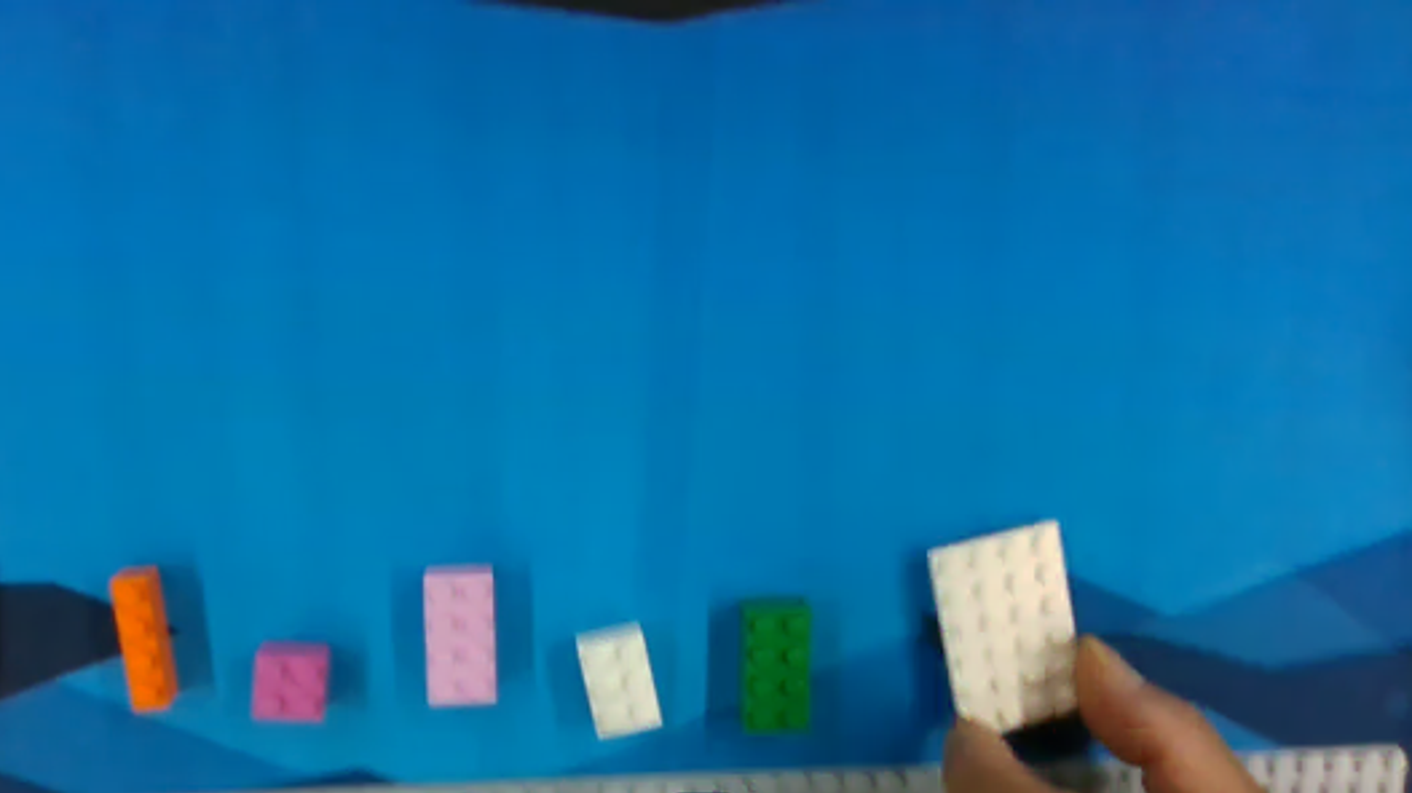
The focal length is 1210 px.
Question: Compute the real length of the white block @ x=998, y=574.
A) 9.5cm
B) 4.8cm
C) 19.0cm
D) 37.9cm
Answer: B

Question: What's the white block @ x=998, y=574's width?
A) 0.9cm
B) 3.1cm
C) 1.7cm
Answer: B

Question: What distance is the white block @ x=998, y=574 from the camera at?
A) 16.6cm
B) 29.1cm
Answer: B

